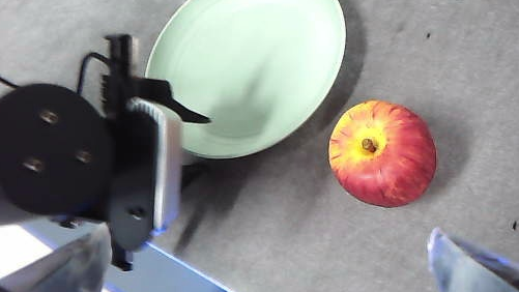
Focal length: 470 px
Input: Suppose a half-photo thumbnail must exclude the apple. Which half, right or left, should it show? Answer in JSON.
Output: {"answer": "left"}
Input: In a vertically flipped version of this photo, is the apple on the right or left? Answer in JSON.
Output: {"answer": "right"}
